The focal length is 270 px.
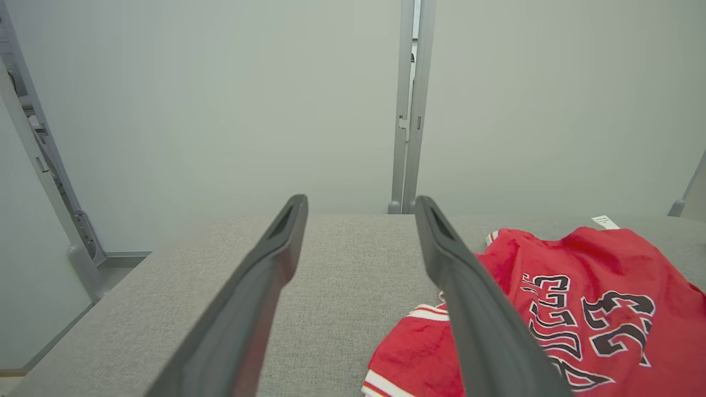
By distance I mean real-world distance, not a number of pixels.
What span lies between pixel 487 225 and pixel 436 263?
455 millimetres

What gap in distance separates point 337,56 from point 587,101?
0.70m

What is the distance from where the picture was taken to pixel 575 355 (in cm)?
23.4

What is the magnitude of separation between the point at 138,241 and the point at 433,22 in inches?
44.52

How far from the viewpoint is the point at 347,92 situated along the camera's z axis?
2.365 ft

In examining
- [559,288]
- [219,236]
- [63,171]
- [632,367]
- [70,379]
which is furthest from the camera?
[63,171]

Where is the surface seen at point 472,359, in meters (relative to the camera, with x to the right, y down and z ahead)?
(0.027, 0.038, 0.059)

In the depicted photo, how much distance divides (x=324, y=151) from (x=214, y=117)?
315 millimetres

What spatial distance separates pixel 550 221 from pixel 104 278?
4.137 feet

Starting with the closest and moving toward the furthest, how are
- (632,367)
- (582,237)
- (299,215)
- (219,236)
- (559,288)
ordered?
(299,215), (632,367), (559,288), (582,237), (219,236)

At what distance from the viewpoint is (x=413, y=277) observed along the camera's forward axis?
0.35 m

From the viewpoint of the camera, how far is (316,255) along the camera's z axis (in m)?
0.39

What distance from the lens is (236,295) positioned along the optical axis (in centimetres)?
6.7

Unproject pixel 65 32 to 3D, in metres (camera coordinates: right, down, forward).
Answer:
(-0.738, -0.406, 0.642)

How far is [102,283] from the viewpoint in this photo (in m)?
0.70

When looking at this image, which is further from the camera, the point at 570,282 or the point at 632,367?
the point at 570,282

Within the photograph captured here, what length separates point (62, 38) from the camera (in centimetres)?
64.7

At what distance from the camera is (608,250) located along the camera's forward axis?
0.34m

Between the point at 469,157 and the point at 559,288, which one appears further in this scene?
the point at 469,157

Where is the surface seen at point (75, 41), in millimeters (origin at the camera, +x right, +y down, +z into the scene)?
(-717, -385, 652)

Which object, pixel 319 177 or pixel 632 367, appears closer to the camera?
pixel 632 367

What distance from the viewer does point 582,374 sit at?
0.22 meters

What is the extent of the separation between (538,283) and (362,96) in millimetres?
580
